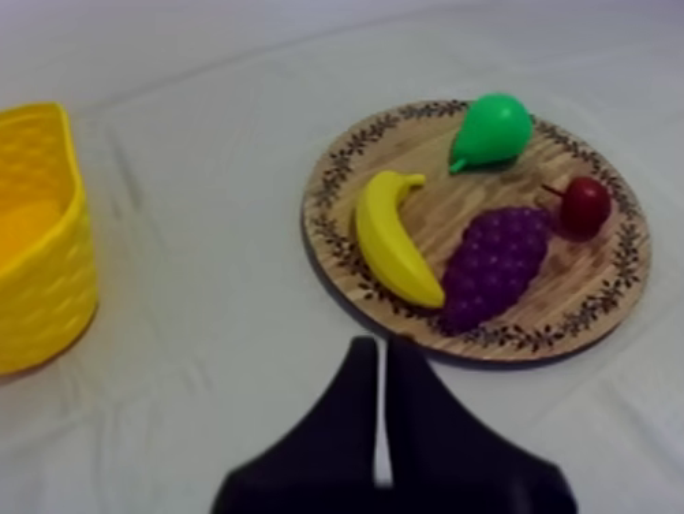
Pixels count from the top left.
### Could you figure out which of pixel (269, 410) and pixel (209, 145) is farther away?
A) pixel (269, 410)
B) pixel (209, 145)
B) pixel (209, 145)

### How much is the distance from pixel (443, 142) to pixel (570, 101)?
A) 21 centimeters
B) 14 centimeters
C) 9 centimeters
D) 6 centimeters
A) 21 centimeters

### is pixel (38, 253) further away than 20 centimeters from cam
A) Yes
B) No
A) Yes

### What is the depth value of pixel (570, 101)?
A) 113 centimeters
B) 60 centimeters
B) 60 centimeters

### Could you estimate how far pixel (443, 142) is from the camera?
A) 26 centimeters
B) 54 centimeters
C) 13 centimeters
D) 6 centimeters
B) 54 centimeters

